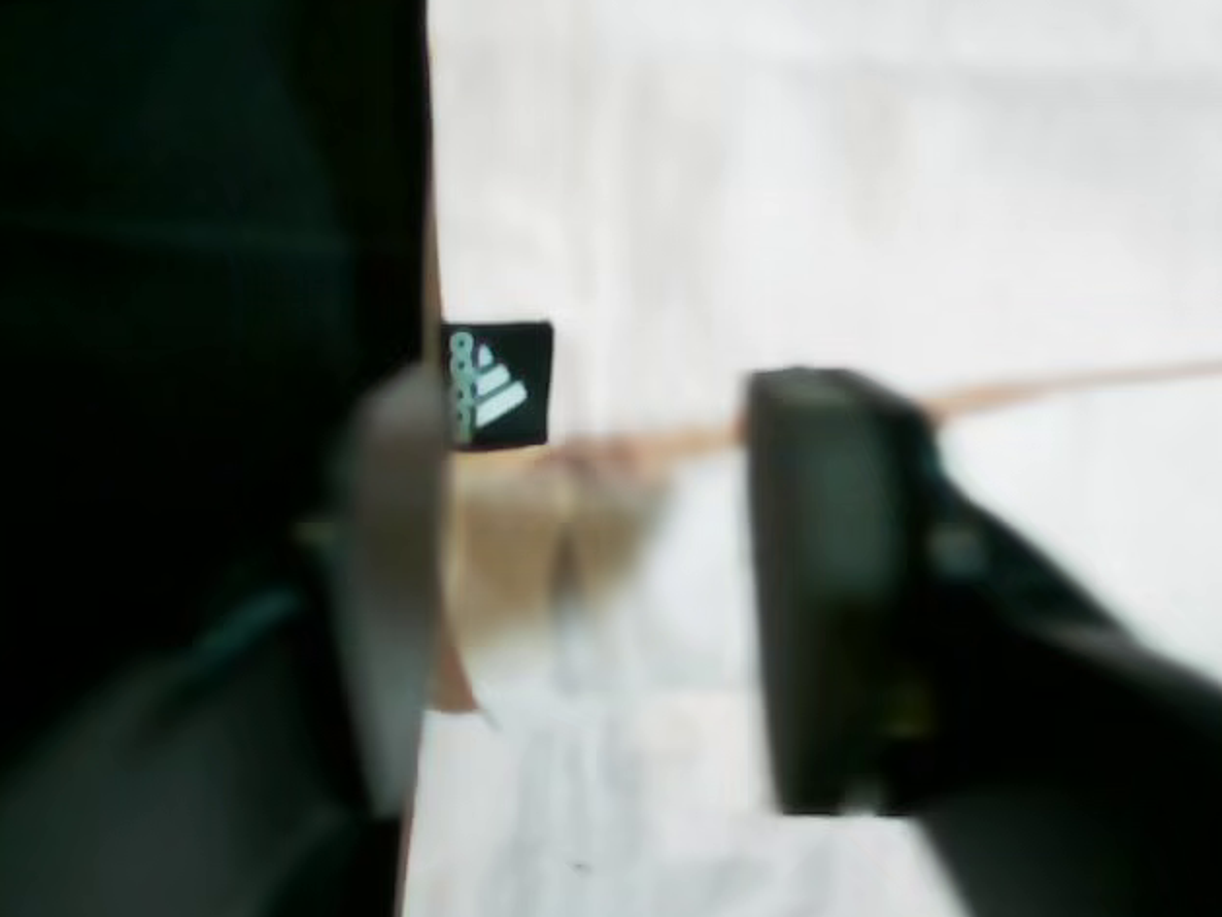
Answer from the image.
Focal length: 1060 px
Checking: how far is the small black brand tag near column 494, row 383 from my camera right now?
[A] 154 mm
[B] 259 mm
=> [A]
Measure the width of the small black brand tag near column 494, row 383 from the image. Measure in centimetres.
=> 1.5 cm.
